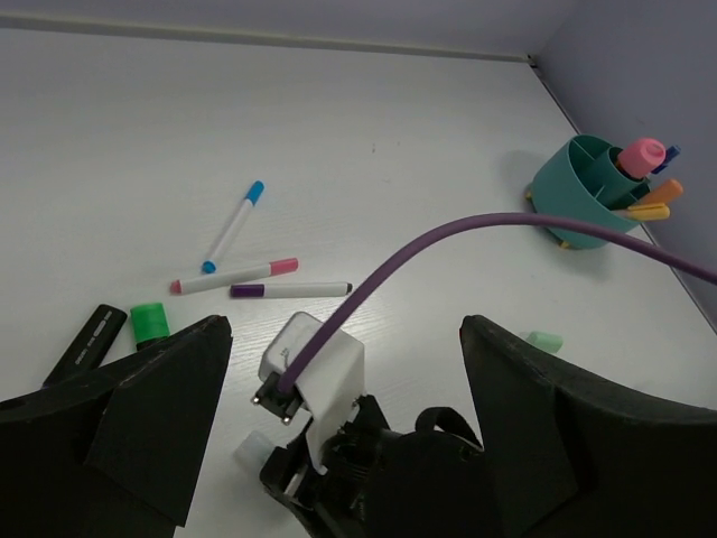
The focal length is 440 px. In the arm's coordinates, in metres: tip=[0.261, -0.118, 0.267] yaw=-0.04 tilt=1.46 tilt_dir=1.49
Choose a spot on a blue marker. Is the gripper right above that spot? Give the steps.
Blue marker: pixel (250, 201)
Spot straight below the gripper: (293, 388)
Error right in the image: about -0.029 m
Error up in the image: about 0.243 m
Image right, in the arm's axes = (cos(yaw), sin(yaw)) = (cos(-0.04), sin(-0.04)) = (0.999, -0.040)
Image up, in the arm's axes = (-sin(yaw), cos(yaw)) = (0.040, 0.999)
Move = error right * image right + error up * image up = -0.029 * (0.999, -0.040) + 0.243 * (0.040, 0.999) = (-0.019, 0.244) m
Goal = tip + move = (0.261, -0.118) + (-0.019, 0.244) = (0.242, 0.126) m
Distance to move = sqrt((-0.019)^2 + 0.244^2) = 0.245 m
Lined up (within 0.02 m)? 0.245 >= 0.02, so no
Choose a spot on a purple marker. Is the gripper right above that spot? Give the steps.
Purple marker: pixel (325, 288)
Spot straight below the gripper: (293, 388)
Error right in the image: about 0.059 m
Error up in the image: about 0.158 m
Image right, in the arm's axes = (cos(yaw), sin(yaw)) = (cos(-0.04), sin(-0.04)) = (0.999, -0.040)
Image up, in the arm's axes = (-sin(yaw), cos(yaw)) = (0.040, 0.999)
Move = error right * image right + error up * image up = 0.059 * (0.999, -0.040) + 0.158 * (0.040, 0.999) = (0.065, 0.155) m
Goal = tip + move = (0.261, -0.118) + (0.065, 0.155) = (0.326, 0.037) m
Distance to move = sqrt(0.065^2 + 0.155^2) = 0.168 m
Lined up (within 0.02 m)? 0.168 >= 0.02, so no
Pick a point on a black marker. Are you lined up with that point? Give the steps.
Black marker: pixel (93, 341)
Spot straight below the gripper: (293, 388)
Error right in the image: about -0.127 m
Error up in the image: about 0.070 m
Image right, in the arm's axes = (cos(yaw), sin(yaw)) = (cos(-0.04), sin(-0.04)) = (0.999, -0.040)
Image up, in the arm's axes = (-sin(yaw), cos(yaw)) = (0.040, 0.999)
Move = error right * image right + error up * image up = -0.127 * (0.999, -0.040) + 0.070 * (0.040, 0.999) = (-0.124, 0.075) m
Goal = tip + move = (0.261, -0.118) + (-0.124, 0.075) = (0.137, -0.043) m
Distance to move = sqrt((-0.124)^2 + 0.075^2) = 0.145 m
Lined up (within 0.02 m)? 0.145 >= 0.02, so no
